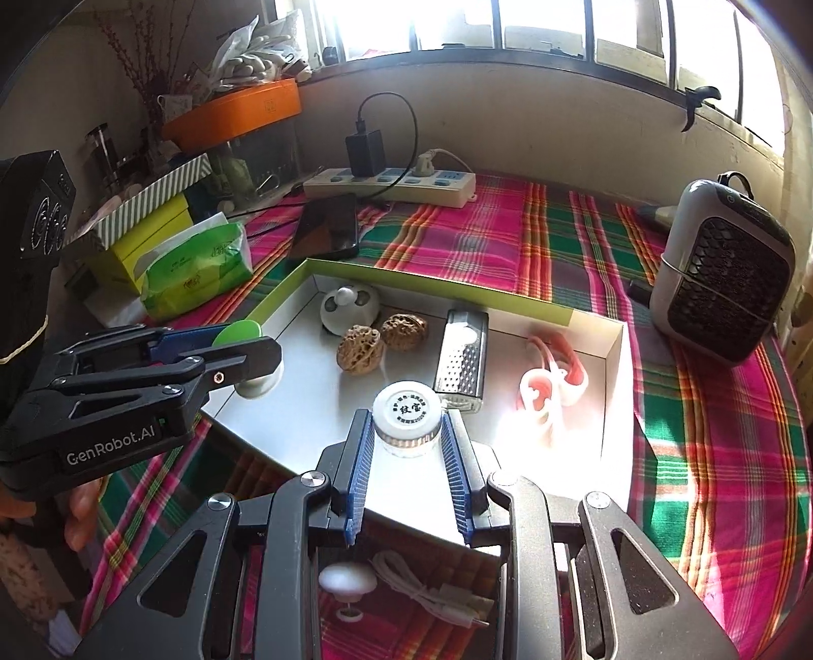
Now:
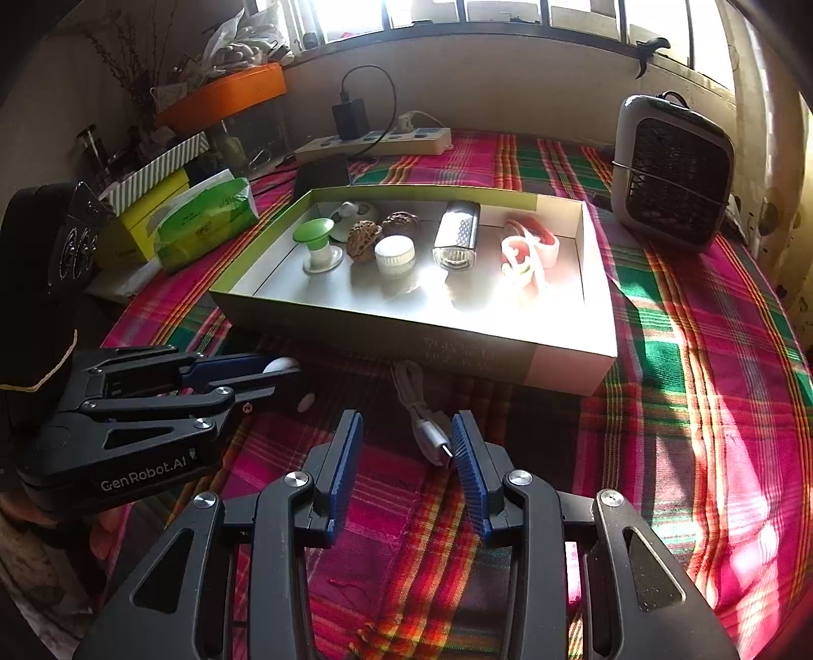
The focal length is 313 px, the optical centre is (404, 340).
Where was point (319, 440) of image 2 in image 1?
hidden
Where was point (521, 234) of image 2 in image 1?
[545, 363]
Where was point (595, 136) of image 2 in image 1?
[632, 191]
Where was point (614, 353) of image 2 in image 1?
hidden
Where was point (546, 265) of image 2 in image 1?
[568, 404]
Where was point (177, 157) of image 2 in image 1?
[174, 182]
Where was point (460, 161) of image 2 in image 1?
[483, 221]
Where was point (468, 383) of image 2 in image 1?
[454, 556]
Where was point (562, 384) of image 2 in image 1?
hidden
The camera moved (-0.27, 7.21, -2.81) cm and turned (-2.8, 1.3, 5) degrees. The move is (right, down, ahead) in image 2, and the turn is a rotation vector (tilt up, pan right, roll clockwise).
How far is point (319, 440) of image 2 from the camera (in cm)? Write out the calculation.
Match in image 1: hidden, so can't triangulate
Depth by eye ≈ 14.6 cm
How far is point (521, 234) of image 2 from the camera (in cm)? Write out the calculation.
Match in image 1: (545, 363)
Lens distortion: too large to triangulate
Depth by eye ≈ 20.3 cm
